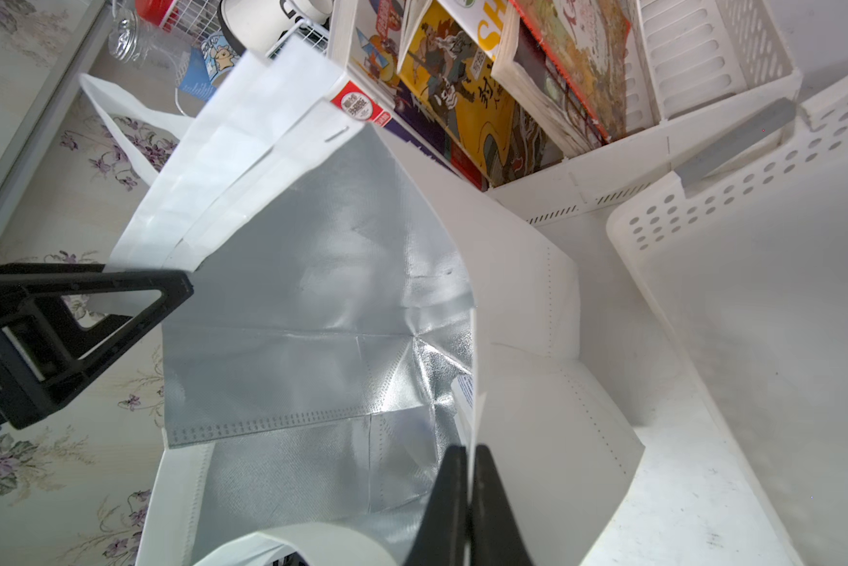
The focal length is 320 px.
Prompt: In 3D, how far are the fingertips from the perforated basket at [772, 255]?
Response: 31.6 cm

